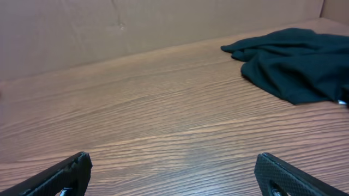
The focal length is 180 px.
On which side, left or right, of the fingers is the shirt at 289,62?

Right

Quick check: fingertips to the shirt at 289,62, along the approach axis, how far, in millimeters?

247 mm

